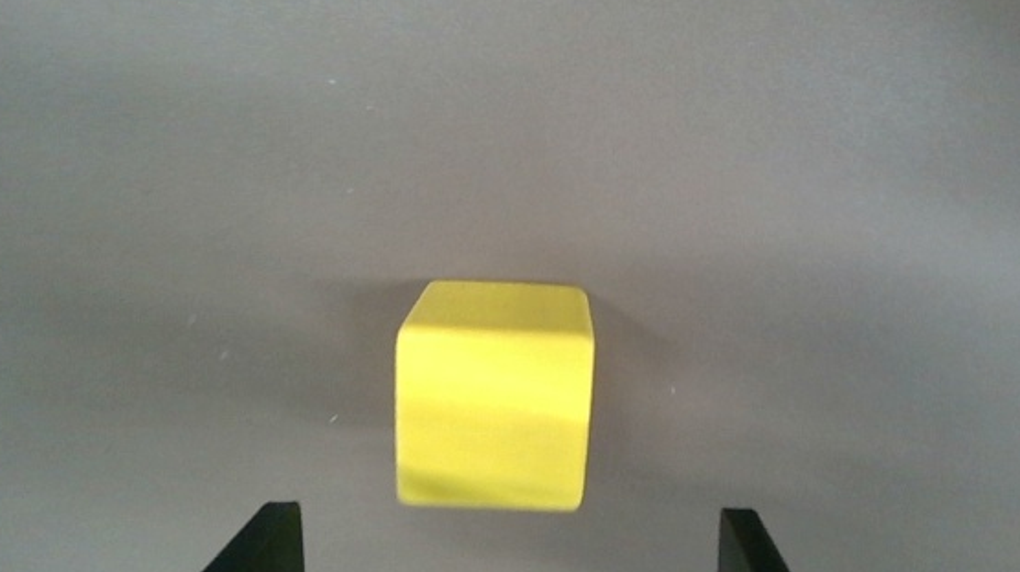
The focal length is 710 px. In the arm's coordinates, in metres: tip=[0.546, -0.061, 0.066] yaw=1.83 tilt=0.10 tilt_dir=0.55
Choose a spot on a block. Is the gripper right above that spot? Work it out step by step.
Block: at (496, 393)
Where the gripper would land: (519, 483)
Offset right in the image ≈ -0.006 m
Offset up in the image ≈ 0.025 m
Image right, in the arm's axes = (cos(yaw), sin(yaw)) = (cos(1.83), sin(1.83)) = (-0.256, 0.967)
Image up, in the arm's axes = (-sin(yaw), cos(yaw)) = (-0.967, -0.256)
Move = offset right × image right + offset up × image up = -0.006 × (-0.256, 0.967) + 0.025 × (-0.967, -0.256) = (-0.023, -0.012) m
Goal = tip + move = (0.546, -0.061) + (-0.023, -0.012) = (0.523, -0.073) m
Length of the move = √((-0.023)² + (-0.012)²) = 0.026 m
Lined up (within 0.02 m)? 0.026 ≥ 0.02, so no
